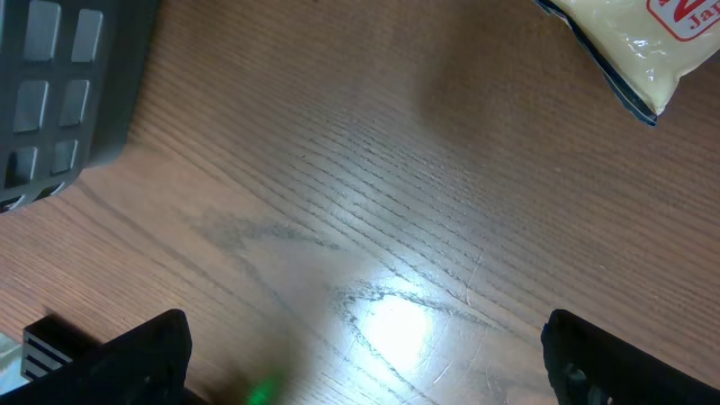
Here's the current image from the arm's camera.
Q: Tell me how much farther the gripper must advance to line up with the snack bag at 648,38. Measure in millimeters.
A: 72 mm
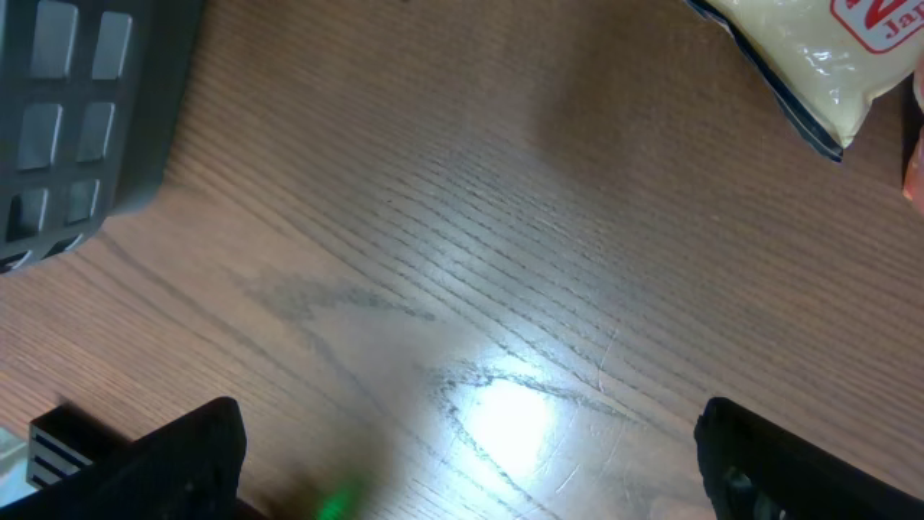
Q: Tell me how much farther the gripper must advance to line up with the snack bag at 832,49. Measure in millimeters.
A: 72 mm
